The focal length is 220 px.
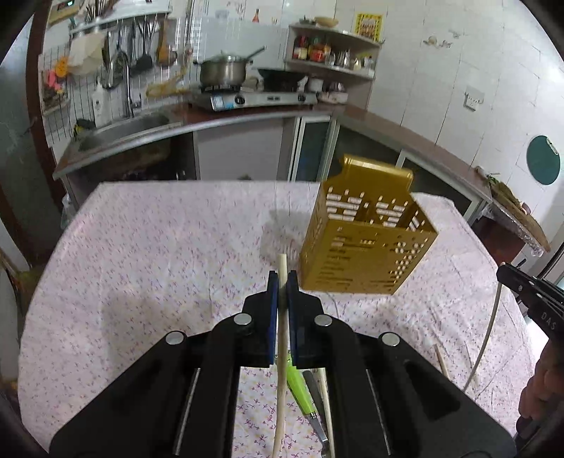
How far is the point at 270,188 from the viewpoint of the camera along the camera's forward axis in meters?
0.46

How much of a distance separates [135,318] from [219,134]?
35.07 inches

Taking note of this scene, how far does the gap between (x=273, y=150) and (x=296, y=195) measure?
0.87 meters

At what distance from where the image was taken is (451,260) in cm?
36.5

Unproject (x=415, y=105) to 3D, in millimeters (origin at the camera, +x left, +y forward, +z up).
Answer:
(-1028, 1250, 917)

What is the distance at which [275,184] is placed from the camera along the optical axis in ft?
1.56

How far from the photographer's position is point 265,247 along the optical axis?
33.7 centimetres

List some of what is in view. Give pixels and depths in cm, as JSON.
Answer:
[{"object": "floral table", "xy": [158, 246], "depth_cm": 30.3}, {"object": "gold holder", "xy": [366, 240], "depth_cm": 22.8}]

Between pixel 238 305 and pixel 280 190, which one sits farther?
pixel 280 190

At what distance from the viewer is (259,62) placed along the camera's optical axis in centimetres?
128.0

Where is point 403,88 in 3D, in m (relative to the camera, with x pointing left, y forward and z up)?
(-0.953, 1.253, 1.068)

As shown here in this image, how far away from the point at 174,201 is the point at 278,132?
0.94m

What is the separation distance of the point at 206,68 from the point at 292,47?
93.9 cm

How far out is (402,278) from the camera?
276 millimetres

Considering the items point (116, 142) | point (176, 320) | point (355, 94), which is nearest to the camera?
point (176, 320)

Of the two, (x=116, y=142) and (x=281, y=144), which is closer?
(x=116, y=142)

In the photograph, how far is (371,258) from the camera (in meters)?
0.24

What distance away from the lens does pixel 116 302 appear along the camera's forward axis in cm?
21.9
